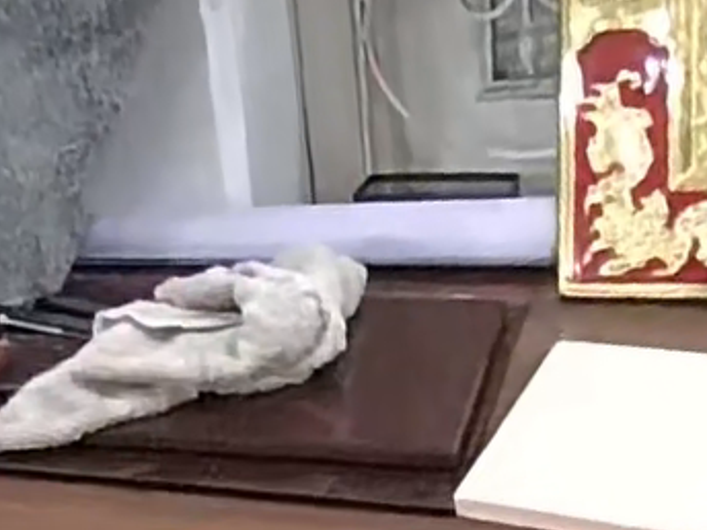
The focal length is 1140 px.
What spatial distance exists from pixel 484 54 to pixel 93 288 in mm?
372

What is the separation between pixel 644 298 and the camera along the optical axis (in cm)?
56.0

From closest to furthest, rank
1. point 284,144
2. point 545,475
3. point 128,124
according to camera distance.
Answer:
point 545,475 < point 128,124 < point 284,144

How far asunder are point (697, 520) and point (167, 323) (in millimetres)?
245

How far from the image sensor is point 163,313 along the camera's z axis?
0.516 meters

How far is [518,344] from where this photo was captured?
1.699 ft

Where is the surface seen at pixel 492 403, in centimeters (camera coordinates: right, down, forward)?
(5.6, 5.6, 46.1)

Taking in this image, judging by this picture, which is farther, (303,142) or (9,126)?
(303,142)

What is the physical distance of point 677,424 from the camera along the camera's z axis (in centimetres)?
44.0

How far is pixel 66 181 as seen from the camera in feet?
1.851

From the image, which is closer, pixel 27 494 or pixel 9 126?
pixel 27 494

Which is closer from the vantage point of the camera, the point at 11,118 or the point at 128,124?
the point at 11,118

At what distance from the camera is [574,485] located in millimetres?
404

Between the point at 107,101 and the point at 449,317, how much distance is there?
0.657 feet

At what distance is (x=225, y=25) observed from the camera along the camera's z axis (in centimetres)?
67.4

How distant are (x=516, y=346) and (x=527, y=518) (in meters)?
0.134

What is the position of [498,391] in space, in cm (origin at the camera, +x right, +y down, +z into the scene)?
(6.0, 5.2, 47.2)

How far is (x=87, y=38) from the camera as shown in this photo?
1.778 feet

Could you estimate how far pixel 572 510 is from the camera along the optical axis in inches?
15.52

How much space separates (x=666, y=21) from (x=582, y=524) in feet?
0.918

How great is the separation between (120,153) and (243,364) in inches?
11.68

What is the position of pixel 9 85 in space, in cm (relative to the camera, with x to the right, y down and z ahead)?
(-16.3, -8.5, 53.9)

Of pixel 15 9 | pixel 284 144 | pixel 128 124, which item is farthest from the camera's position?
pixel 284 144
